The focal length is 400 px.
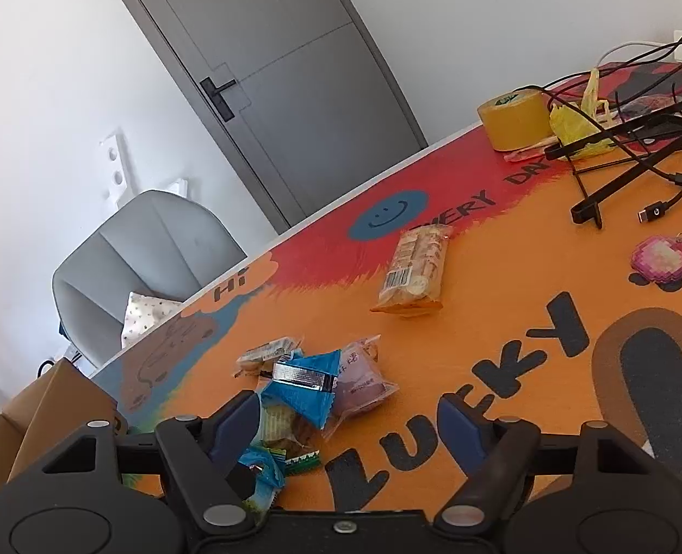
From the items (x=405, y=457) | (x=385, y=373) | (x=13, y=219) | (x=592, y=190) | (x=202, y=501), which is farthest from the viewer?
(x=13, y=219)

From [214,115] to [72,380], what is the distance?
167.0 centimetres

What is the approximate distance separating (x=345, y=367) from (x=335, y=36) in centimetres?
187.1

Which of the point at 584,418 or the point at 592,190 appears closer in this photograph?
the point at 584,418

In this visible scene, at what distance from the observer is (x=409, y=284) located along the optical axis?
0.889ft

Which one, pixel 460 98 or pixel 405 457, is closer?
pixel 405 457

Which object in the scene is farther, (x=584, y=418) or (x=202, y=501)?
(x=584, y=418)

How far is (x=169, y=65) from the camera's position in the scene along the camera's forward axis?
1.561 m

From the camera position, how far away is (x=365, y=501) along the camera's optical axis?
18.4cm

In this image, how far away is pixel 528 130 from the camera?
0.384 m

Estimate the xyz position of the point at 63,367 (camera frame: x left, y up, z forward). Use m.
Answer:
(0.260, -0.080, 0.308)

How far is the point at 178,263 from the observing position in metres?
0.969

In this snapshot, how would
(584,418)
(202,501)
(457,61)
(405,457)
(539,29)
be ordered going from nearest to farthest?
(202,501) < (584,418) < (405,457) < (539,29) < (457,61)

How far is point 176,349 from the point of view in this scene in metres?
0.450

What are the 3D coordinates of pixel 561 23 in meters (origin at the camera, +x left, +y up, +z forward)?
(-0.456, 0.542, 0.636)

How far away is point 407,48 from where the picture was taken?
1444 millimetres

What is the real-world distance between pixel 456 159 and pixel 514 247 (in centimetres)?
22.4

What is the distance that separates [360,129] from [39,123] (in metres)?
1.631

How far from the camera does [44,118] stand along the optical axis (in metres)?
1.490

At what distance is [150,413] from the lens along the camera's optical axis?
36.4 centimetres

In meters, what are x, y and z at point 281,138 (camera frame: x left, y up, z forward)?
(0.280, 0.656, 1.830)

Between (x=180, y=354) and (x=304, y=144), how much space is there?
160.8 centimetres

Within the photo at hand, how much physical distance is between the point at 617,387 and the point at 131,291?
39.20 inches
